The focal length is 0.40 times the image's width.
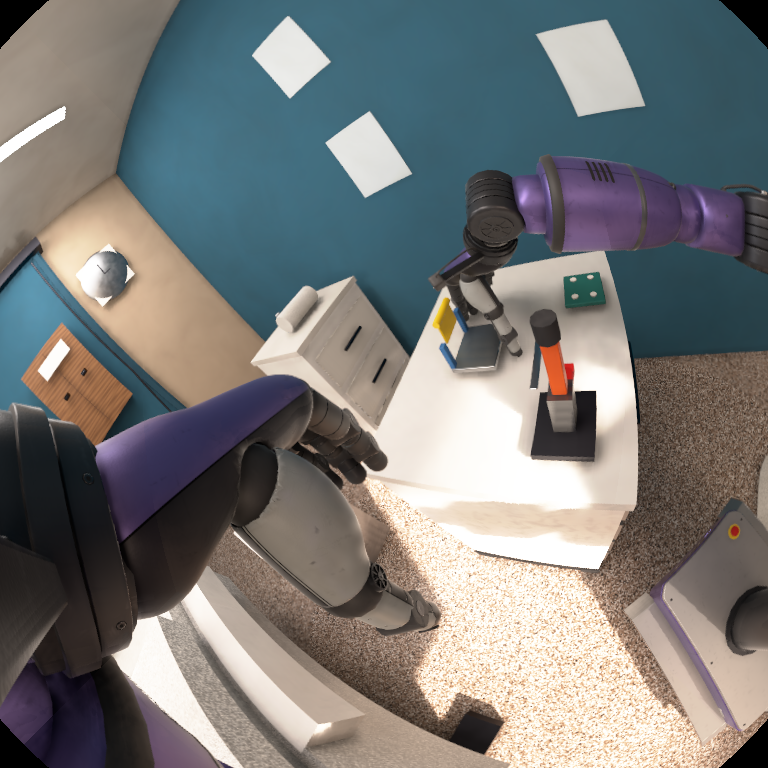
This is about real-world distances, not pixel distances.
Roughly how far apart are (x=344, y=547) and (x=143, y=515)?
88 mm

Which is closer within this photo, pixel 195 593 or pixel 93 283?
pixel 195 593

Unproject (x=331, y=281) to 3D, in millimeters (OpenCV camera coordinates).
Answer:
(-311, -608, 1736)

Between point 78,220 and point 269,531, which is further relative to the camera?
point 78,220

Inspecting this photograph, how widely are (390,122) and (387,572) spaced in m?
1.941

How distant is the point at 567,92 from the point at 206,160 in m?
1.790

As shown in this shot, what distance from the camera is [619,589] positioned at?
2.279ft

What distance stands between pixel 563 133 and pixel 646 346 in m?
1.077

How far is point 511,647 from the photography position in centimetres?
77.3

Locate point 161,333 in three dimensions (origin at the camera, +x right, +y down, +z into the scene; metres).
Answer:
(-1.735, -0.394, 1.939)

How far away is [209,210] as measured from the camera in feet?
5.114

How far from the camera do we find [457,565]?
3.731ft

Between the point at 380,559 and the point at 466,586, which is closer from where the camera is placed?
the point at 466,586

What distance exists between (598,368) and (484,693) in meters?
1.197

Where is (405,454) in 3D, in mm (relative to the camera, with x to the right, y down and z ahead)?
(42, 138, 592)

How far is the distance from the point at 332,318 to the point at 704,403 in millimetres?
1830

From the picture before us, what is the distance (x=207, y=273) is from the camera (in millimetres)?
2144

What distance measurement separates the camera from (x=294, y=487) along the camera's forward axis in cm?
11.9

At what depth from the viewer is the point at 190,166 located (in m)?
1.284

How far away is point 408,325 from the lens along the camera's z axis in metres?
1.791

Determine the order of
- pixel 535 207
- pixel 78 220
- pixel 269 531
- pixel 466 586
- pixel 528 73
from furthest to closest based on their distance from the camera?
pixel 78 220 → pixel 466 586 → pixel 528 73 → pixel 535 207 → pixel 269 531

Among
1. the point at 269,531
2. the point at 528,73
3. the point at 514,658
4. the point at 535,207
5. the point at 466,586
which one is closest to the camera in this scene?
the point at 269,531

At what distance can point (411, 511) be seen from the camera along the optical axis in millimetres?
1453
